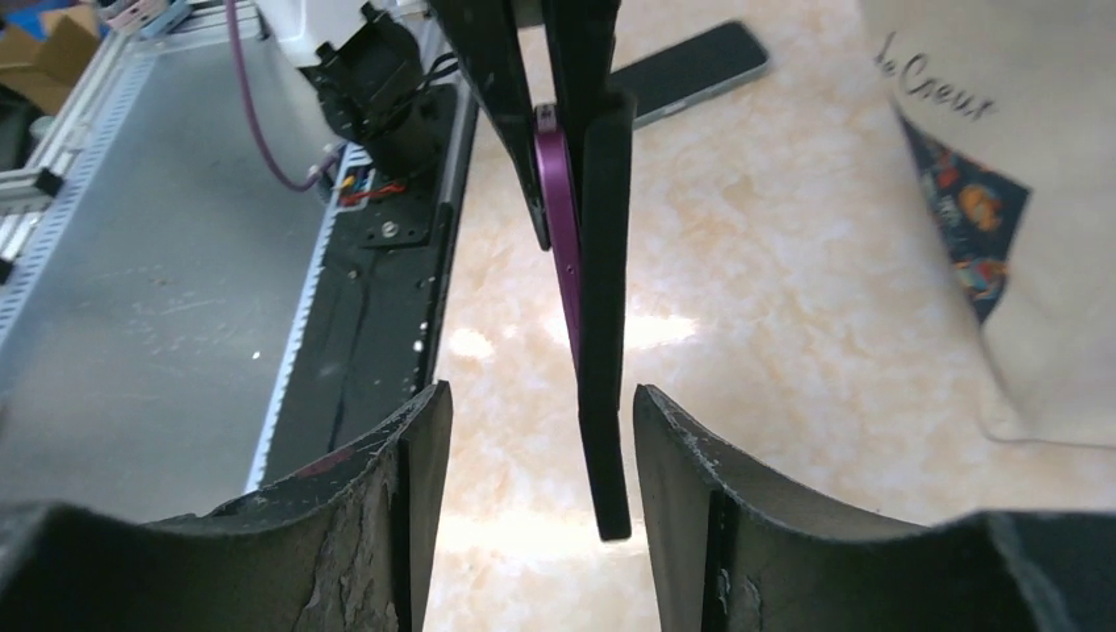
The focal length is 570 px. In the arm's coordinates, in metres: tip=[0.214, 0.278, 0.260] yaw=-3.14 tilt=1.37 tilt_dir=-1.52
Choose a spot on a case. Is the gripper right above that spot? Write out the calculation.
Case: at (606, 341)
Spot straight below the gripper: (625, 533)
Gap right in the picture ~ 0.016 m (measured parallel to the ground, though from here the point appears left of the landing spot)
Gap up in the picture ~ 0.019 m
Picture right, in the arm's axes = (cos(yaw), sin(yaw)) = (cos(-3.14), sin(-3.14)) = (-1.000, -0.002)
Picture up, in the arm's axes = (-sin(yaw), cos(yaw)) = (0.002, -1.000)
Move = gap right * picture right + gap up * picture up = 0.016 * (-1.000, -0.002) + 0.019 * (0.002, -1.000) = (-0.016, -0.019) m
Goal = tip + move = (0.214, 0.278) + (-0.016, -0.019) = (0.198, 0.259) m
Distance to move = sqrt((-0.016)**2 + (-0.019)**2) = 0.025 m
Lined up (within 0.02 m)? 0.025 >= 0.02, so no
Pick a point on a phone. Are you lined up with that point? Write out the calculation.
Phone: at (558, 224)
Spot straight below the gripper: (625, 533)
Gap right in the picture ~ 0.008 m (measured parallel to the ground, though from here the point appears left of the landing spot)
Gap up in the picture ~ 0.040 m
Picture right, in the arm's axes = (cos(yaw), sin(yaw)) = (cos(-3.14), sin(-3.14)) = (-1.000, -0.002)
Picture up, in the arm's axes = (-sin(yaw), cos(yaw)) = (0.002, -1.000)
Move = gap right * picture right + gap up * picture up = 0.008 * (-1.000, -0.002) + 0.040 * (0.002, -1.000) = (-0.008, -0.040) m
Goal = tip + move = (0.214, 0.278) + (-0.008, -0.040) = (0.206, 0.238) m
Distance to move = sqrt((-0.008)**2 + (-0.040)**2) = 0.041 m
Lined up (within 0.02 m)? 0.041 >= 0.02, so no
